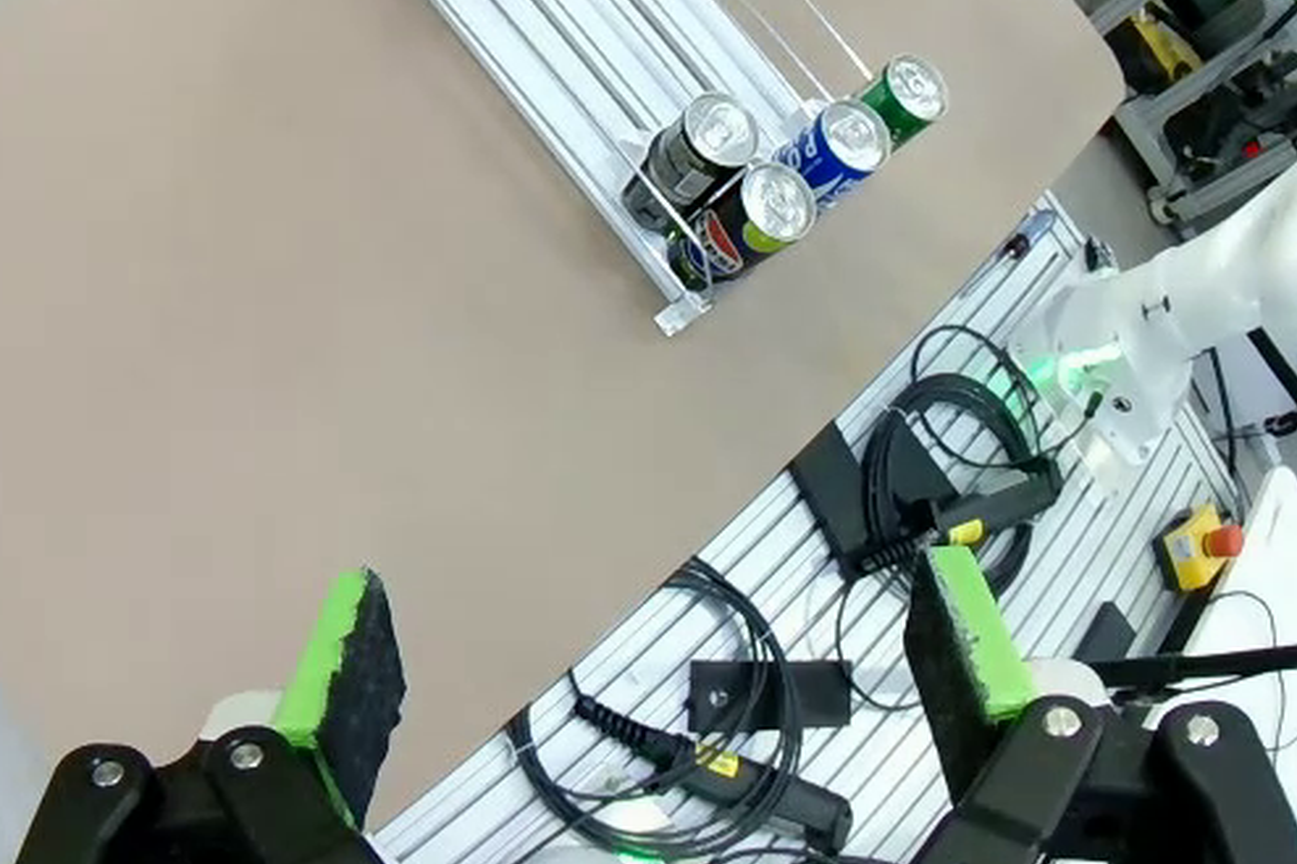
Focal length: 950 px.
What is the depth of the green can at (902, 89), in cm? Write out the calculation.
Real span ~ 4.8 cm
Endpoints: (886, 67), (927, 125)
Apparent span = sqrt((927 - 886)**2 + (125 - 67)**2) = 71 px
Distance from the camera = focal length * real span / apparent span = 950 * 4.8 / 71 = 64.2 cm
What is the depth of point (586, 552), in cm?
59.2
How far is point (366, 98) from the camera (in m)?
0.634
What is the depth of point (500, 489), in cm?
58.7
